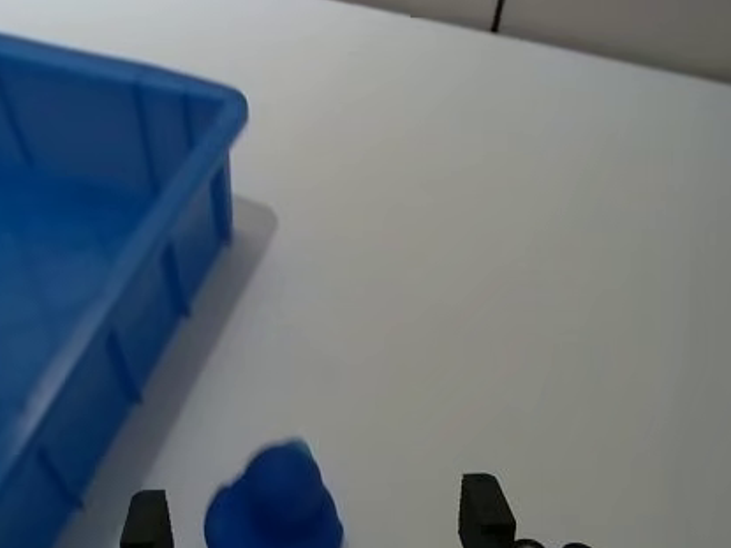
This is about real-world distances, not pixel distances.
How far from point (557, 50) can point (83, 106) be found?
1.010ft

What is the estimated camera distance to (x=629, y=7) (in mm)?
462

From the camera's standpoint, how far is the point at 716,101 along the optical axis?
45.3 cm

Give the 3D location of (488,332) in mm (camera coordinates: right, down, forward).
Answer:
(56, 27, 323)

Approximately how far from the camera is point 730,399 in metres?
0.311

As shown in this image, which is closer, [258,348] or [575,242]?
[258,348]

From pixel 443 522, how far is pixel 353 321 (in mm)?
100

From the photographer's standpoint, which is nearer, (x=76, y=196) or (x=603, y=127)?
(x=76, y=196)

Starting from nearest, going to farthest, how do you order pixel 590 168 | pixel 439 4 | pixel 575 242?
pixel 575 242, pixel 590 168, pixel 439 4

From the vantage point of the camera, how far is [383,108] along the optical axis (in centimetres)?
42.4

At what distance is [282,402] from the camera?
0.938 feet

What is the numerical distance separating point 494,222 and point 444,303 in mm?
63

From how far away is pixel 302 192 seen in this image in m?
0.371

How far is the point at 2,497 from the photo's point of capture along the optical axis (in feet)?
0.586

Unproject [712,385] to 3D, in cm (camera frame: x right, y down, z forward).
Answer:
(15.1, 4.9, 31.5)

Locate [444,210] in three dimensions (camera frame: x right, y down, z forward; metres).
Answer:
(0.041, -0.033, 0.372)

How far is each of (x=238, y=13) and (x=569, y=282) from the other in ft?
0.952

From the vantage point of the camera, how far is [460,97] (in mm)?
436

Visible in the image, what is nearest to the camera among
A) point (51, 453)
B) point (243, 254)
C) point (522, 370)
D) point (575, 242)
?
point (51, 453)

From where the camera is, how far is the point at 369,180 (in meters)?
0.382

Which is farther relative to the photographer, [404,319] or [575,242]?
[575,242]

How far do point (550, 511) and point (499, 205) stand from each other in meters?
0.169

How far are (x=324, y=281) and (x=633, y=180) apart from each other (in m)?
0.187
